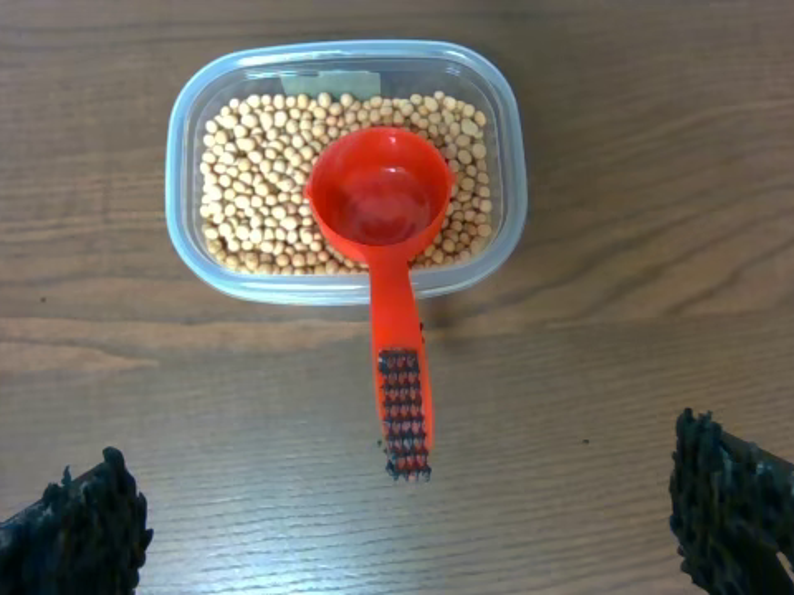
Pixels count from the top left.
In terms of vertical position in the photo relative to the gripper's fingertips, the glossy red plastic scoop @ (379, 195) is further up.
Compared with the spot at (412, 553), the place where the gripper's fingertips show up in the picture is higher.
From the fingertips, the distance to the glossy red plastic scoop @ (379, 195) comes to 19.3cm.
